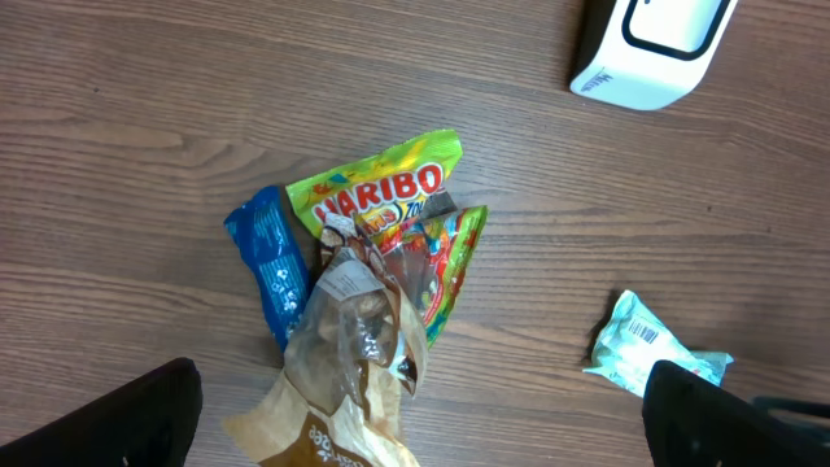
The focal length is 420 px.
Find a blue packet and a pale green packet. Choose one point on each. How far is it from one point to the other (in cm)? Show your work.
Blue packet: pixel (254, 222), depth ≈ 30.2 cm
Pale green packet: pixel (638, 343), depth ≈ 36.4 cm
Gap across the image ≈ 32.6 cm
Depth gap = 36.4 − 30.2 = 6.2 cm
Total distance = √(gap across the image² + depth gap²) = √(32.6² + 6.2²) = 33.2 cm
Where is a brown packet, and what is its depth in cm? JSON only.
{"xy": [324, 422], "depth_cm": 27.1}
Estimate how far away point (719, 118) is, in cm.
39.3
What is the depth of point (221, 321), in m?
0.351
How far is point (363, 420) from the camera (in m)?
0.259
